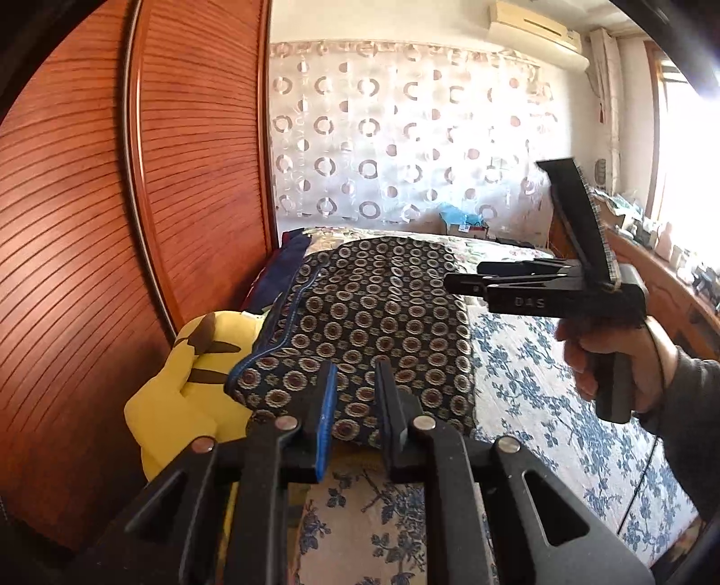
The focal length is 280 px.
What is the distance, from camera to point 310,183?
6.349ft

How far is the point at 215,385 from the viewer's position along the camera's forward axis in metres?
0.360

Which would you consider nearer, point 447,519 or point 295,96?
point 447,519

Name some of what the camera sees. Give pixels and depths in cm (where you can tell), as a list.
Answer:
- bed (540, 405): 24.9 cm
- slatted wooden wardrobe door (89, 225)
- dark medallion-print garment (377, 324): 23.7 cm
- grey sleeve (688, 405)
- yellow plush toy (180, 395): 31.4 cm

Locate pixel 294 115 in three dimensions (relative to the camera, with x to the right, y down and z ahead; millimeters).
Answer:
(-449, -1326, 1645)

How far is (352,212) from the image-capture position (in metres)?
2.036

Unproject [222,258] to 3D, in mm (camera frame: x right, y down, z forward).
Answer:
(-427, -128, 801)

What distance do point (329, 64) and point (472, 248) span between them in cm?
160.4

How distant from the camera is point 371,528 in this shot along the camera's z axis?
15.2cm

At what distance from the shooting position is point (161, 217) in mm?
497

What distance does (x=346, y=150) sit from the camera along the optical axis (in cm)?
177.9

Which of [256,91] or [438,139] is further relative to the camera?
[438,139]

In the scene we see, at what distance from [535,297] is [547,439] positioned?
181 millimetres

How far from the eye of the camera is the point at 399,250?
0.357 metres

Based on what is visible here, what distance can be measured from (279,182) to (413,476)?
2.188 metres

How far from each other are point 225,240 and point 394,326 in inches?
30.13

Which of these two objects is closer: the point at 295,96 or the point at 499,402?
the point at 499,402

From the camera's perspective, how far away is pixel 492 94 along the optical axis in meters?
1.408
